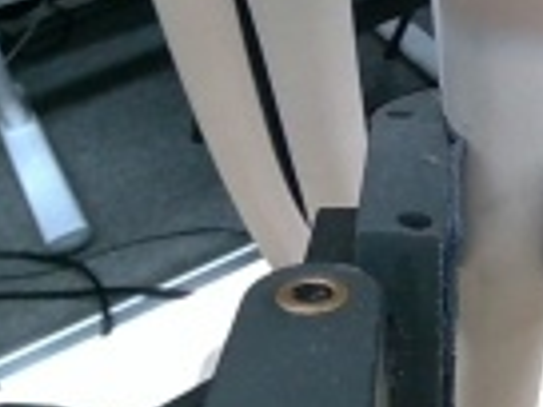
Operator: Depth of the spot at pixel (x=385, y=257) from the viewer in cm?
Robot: 8.1 cm
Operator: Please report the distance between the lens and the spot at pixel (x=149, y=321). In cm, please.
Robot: 47.8 cm
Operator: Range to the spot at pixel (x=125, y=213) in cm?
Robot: 156.0 cm
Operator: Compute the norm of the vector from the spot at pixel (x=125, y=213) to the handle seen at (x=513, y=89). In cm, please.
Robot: 149.5 cm
